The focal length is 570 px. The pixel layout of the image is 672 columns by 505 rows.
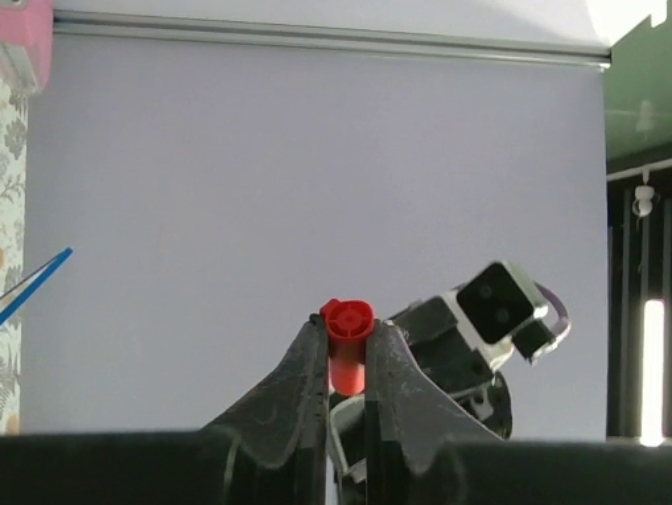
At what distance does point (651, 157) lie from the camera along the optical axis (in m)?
2.586

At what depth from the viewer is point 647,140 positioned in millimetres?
2495

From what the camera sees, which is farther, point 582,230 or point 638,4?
point 582,230

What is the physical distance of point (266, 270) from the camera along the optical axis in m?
0.940

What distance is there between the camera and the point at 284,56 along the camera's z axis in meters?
0.941

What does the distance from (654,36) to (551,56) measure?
3.204 feet

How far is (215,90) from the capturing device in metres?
0.931

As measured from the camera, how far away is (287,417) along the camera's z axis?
81mm

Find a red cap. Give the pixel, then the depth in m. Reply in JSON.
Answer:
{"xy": [349, 320], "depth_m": 0.132}

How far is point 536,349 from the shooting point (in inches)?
13.60

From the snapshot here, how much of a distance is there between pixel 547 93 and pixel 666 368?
211.0 centimetres

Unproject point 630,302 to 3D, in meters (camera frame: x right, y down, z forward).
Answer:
(1.487, 0.250, 2.781)

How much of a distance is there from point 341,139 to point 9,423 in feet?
2.108

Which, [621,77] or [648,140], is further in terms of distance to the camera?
[648,140]

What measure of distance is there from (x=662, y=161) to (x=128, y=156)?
8.036 feet

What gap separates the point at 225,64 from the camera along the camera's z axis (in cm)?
93.2

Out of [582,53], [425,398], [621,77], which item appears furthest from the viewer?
[621,77]

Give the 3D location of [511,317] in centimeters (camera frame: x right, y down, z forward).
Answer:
(10.8, 4.0, 34.3)
